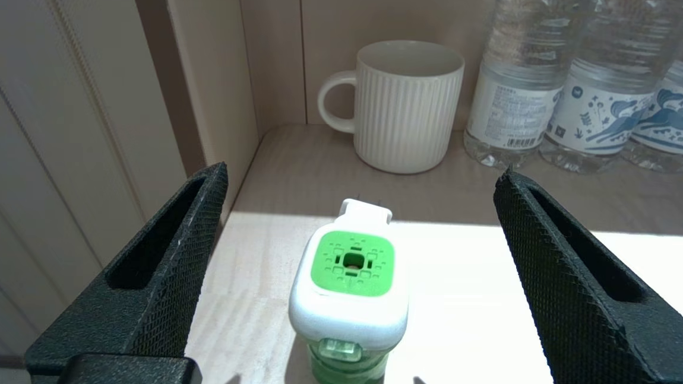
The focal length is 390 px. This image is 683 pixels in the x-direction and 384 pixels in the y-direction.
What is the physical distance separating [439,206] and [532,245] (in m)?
0.226

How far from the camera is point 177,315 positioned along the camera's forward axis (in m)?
0.088

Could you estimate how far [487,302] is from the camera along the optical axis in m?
0.254

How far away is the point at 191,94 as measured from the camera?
261mm

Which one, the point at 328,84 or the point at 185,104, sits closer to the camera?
the point at 185,104

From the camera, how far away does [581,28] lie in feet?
1.002

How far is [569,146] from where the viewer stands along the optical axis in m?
0.356

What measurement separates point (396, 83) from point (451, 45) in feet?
0.353

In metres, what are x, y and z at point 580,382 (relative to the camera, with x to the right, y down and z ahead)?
(0.050, 0.040, 0.082)

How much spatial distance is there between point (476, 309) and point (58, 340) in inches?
9.20

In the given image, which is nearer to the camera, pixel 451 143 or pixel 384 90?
pixel 384 90

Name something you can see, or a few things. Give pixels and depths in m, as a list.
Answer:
- ribbed white mug (405, 106): 0.323 m

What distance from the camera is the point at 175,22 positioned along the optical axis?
242 mm

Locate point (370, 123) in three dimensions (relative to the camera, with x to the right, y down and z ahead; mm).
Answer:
(25, -62, 349)

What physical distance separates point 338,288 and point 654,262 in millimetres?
257

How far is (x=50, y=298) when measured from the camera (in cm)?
78.2

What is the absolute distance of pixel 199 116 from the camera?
0.267 metres

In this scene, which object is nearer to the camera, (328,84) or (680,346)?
(680,346)
